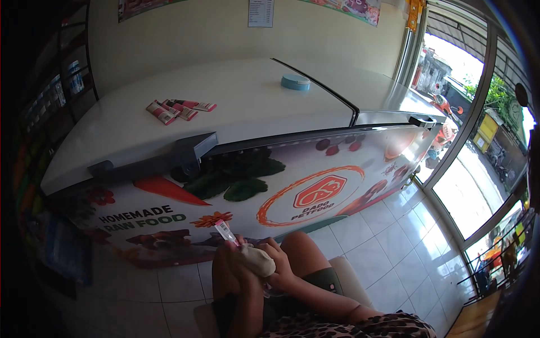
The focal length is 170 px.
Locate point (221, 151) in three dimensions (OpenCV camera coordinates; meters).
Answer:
(-0.120, -0.039, 0.357)

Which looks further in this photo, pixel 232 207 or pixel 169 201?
pixel 232 207

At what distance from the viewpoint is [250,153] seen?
1.299 feet

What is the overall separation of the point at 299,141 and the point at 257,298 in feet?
1.235

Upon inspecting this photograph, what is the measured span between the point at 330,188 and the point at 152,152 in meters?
0.616

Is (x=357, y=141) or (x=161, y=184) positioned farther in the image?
(x=357, y=141)

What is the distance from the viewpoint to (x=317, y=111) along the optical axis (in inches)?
17.52

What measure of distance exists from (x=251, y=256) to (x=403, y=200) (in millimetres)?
1929

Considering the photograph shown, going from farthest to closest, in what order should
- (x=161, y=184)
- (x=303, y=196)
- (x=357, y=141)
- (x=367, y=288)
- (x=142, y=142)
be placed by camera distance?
1. (x=367, y=288)
2. (x=303, y=196)
3. (x=357, y=141)
4. (x=161, y=184)
5. (x=142, y=142)

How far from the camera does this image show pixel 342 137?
0.475 meters

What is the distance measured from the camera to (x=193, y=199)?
435 millimetres

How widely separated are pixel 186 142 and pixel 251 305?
14.36 inches

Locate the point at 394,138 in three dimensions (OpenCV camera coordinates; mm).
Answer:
(512, -134, 616)

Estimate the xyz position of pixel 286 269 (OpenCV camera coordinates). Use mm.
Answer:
(19, 201, 305)

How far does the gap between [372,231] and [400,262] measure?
35.7 cm

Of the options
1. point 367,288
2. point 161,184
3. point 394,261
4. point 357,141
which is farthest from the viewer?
point 394,261

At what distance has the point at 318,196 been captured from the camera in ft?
2.244

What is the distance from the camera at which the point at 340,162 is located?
1.847ft

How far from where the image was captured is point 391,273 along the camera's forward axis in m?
0.816

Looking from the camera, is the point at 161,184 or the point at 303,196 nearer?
the point at 161,184

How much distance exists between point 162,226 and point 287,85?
60.8 centimetres

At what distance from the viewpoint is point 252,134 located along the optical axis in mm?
366

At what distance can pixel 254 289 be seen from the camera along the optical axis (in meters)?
0.278
